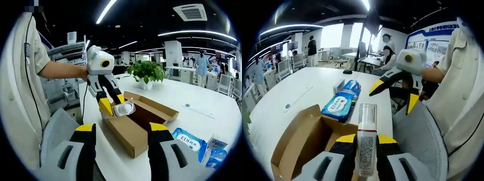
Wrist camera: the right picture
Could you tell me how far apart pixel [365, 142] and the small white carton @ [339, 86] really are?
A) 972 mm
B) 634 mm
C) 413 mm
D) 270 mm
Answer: C
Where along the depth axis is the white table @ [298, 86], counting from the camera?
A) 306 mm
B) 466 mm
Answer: B
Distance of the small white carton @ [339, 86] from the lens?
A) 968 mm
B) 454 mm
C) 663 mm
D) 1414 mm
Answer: B
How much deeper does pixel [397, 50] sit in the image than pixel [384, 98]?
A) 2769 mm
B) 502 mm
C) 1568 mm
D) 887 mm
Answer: A
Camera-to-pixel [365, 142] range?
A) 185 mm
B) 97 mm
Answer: B
